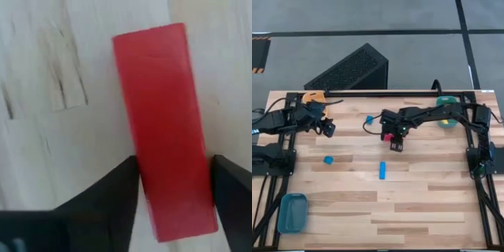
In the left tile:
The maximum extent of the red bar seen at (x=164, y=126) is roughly 8.8 cm.
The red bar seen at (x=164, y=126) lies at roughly 9.2 cm from the camera.
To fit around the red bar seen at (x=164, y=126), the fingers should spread 2.9 cm.
